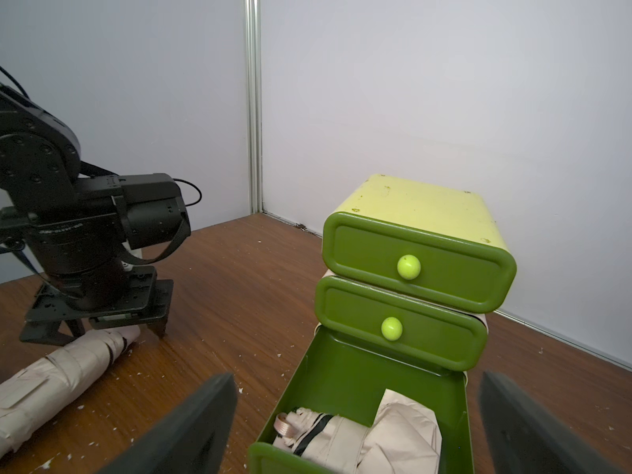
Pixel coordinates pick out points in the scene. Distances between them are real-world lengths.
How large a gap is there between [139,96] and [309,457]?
2.372 ft

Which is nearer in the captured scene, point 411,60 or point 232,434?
point 232,434

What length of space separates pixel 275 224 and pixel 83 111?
0.502m

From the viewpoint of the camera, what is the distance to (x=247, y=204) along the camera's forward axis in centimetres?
92.7

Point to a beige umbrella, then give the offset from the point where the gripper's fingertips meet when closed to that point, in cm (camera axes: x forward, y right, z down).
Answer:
(366, 439), offset (15.0, 3.9, 12.6)

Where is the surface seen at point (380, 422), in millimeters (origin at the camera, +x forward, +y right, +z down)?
(249, 63, 166)

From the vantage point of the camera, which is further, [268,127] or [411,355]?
[268,127]

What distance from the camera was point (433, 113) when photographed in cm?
52.1

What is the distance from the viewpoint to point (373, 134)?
0.613 metres

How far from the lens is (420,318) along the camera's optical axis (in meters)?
0.284

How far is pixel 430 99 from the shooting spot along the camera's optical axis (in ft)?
1.701

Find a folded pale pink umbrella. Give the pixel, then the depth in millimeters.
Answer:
(38, 381), 306 millimeters

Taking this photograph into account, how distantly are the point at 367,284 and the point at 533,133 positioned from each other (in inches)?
16.09

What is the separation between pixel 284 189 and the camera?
0.846m

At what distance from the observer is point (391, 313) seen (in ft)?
0.966

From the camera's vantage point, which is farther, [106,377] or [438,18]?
[438,18]

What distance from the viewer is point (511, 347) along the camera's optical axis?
0.440 metres

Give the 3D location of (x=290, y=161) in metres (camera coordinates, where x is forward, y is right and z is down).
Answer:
(0.801, -0.071, -0.208)

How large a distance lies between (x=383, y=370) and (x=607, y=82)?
1.723ft
